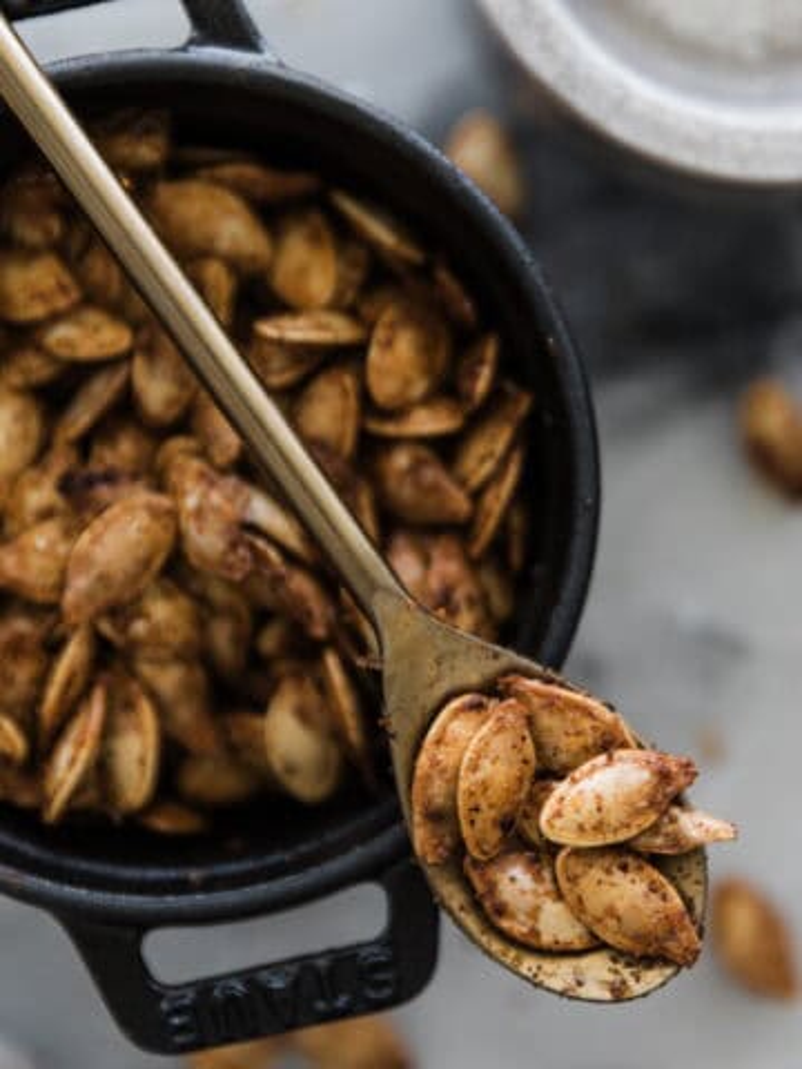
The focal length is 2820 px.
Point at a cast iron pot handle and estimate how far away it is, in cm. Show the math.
Pixel: (263, 985)
Edges: (108, 1003), (433, 954)
Span in the image = sqrt((433 - 108)^2 + (1003 - 954)^2) = 329 px
Real span ≈ 3.9 cm
Depth = focal length * real span / span in the image = 2820 * 3.9 / 329 = 33.4 cm
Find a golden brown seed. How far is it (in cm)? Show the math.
Pixel: (442, 778)
Edges: (424, 860), (462, 695)
Span in the image = sqrt((462 - 424)^2 + (860 - 695)^2) = 169 px
Real span ≈ 1.9 cm
Depth = focal length * real span / span in the image = 2820 * 1.9 / 169 = 31.7 cm
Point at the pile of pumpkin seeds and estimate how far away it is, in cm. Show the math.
Pixel: (560, 820)
Edges: (435, 718), (700, 943)
Span in the image = sqrt((700 - 435)^2 + (943 - 718)^2) = 348 px
Real span ≈ 3.9 cm
Depth = focal length * real span / span in the image = 2820 * 3.9 / 348 = 31.6 cm
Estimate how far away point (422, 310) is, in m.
0.350
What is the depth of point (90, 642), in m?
0.344
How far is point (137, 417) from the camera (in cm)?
35.1
